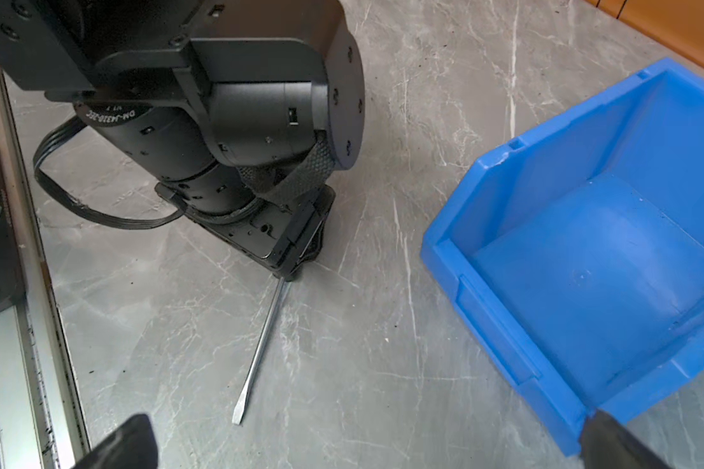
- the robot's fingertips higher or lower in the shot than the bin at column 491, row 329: Lower.
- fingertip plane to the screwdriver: 173 mm.
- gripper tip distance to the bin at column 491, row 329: 206 mm.
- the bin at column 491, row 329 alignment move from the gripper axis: Right 83 mm, down 115 mm.
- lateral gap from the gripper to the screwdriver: Left 76 mm.
